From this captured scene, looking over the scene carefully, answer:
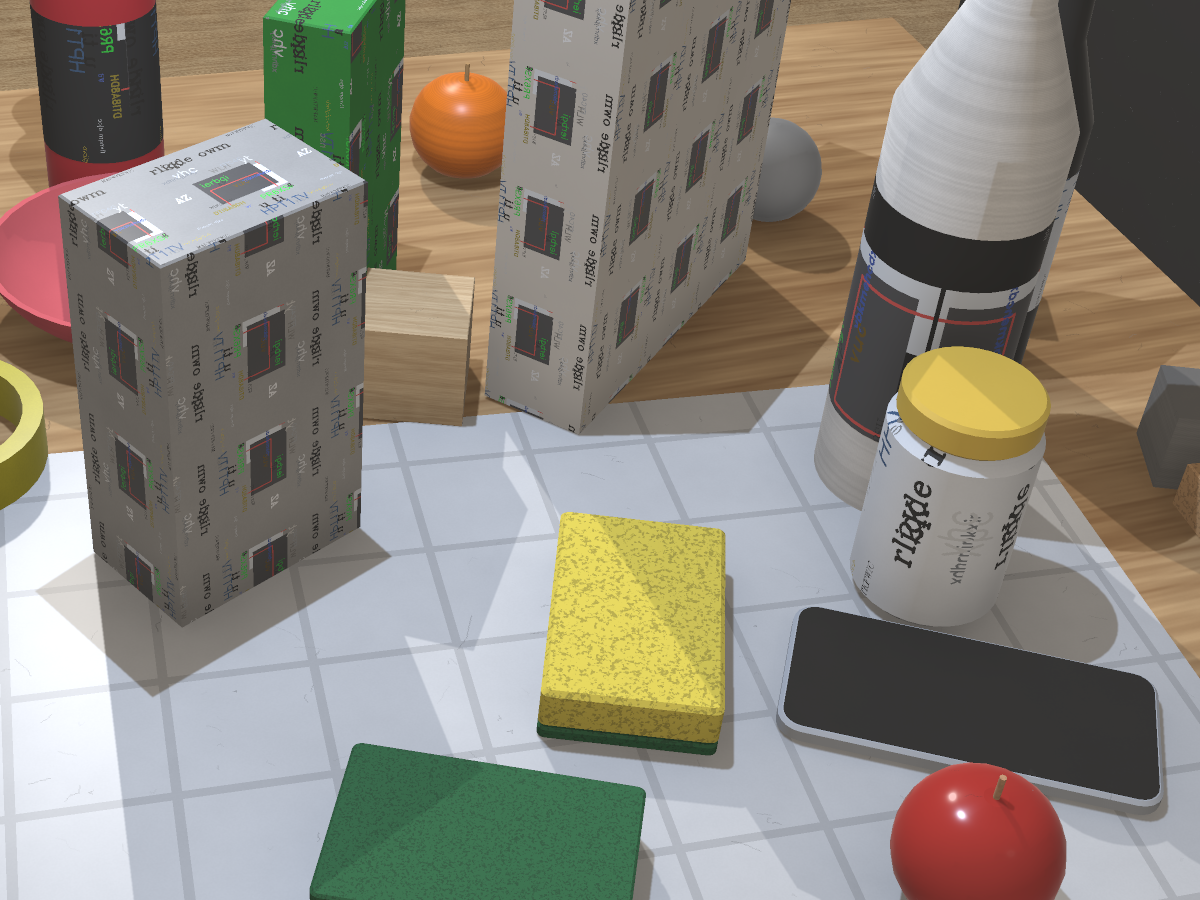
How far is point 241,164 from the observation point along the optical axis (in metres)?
0.68

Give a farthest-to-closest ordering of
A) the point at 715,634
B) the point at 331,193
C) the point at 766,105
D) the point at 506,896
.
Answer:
1. the point at 766,105
2. the point at 715,634
3. the point at 331,193
4. the point at 506,896

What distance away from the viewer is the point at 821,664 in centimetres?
73.4

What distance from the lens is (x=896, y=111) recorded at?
730mm

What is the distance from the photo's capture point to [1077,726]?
721mm

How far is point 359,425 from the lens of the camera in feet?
2.45

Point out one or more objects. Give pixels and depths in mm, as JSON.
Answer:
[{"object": "jar", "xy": [950, 486], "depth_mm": 716}, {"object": "sponge", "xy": [636, 635], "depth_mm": 712}]

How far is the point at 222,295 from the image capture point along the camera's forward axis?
64.8cm

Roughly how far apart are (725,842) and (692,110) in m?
0.33

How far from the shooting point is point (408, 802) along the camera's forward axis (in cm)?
63.5

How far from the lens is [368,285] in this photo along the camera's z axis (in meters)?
0.84

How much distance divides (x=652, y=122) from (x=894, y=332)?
0.14m

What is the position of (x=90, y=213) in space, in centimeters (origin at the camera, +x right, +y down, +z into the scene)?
(-17.9, -8.3, 64.0)

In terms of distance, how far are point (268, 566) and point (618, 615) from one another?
147 mm

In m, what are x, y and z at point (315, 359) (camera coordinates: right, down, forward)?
(-0.110, -0.035, 0.704)

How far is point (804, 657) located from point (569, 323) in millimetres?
187

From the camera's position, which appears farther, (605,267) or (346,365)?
(605,267)

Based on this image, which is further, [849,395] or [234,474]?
[849,395]
